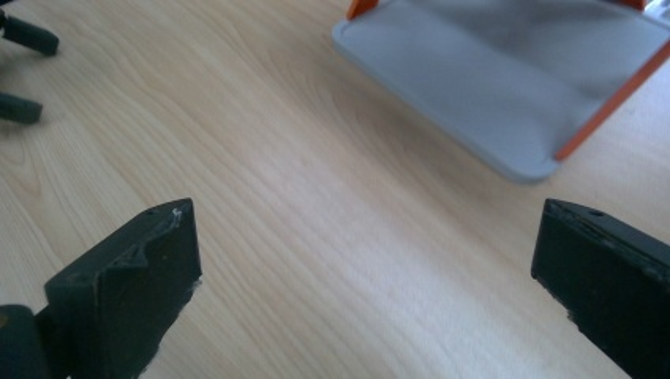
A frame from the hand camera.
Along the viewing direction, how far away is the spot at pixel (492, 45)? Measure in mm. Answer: ~328 millimeters
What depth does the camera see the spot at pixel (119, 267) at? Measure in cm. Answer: ~5.9 centimeters
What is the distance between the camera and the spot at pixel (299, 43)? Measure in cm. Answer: ~35.0 centimeters
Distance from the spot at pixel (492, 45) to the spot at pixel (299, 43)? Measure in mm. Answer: ~189 millimeters
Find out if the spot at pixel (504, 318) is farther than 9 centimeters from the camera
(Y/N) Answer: Y
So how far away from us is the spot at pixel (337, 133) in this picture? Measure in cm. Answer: ~28.9 centimeters
